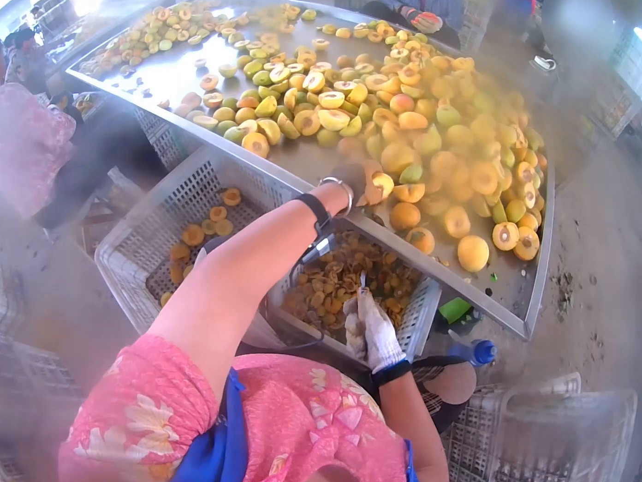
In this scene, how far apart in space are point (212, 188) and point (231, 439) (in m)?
0.853

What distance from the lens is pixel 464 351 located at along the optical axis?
0.708 metres

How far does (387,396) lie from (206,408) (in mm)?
330

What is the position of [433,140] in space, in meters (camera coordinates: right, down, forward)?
(0.245, -0.218, 0.551)

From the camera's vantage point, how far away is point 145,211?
2.311ft

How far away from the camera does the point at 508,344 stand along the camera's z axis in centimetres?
81.6

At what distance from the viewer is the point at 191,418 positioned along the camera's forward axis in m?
0.145

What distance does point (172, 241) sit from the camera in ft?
2.848

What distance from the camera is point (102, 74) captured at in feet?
2.570

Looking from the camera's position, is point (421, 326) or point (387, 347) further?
point (421, 326)

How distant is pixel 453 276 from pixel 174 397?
0.422m

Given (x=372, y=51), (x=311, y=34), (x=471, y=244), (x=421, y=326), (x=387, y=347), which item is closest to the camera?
(x=387, y=347)

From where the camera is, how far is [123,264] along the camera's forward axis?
0.703 meters

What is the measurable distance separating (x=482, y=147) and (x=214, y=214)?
83.5cm

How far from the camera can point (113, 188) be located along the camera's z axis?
100.5 centimetres

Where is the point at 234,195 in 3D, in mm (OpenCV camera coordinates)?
(-306, -165, 967)

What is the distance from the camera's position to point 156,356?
0.168 m

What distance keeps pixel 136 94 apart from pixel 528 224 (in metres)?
1.200

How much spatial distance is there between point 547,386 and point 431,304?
0.588m

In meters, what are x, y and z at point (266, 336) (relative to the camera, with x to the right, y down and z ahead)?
(-0.095, 0.169, 0.473)

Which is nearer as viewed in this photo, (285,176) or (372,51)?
(285,176)

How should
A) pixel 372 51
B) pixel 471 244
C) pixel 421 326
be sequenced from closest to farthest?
1. pixel 471 244
2. pixel 421 326
3. pixel 372 51

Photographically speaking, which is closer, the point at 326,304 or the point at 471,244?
the point at 471,244
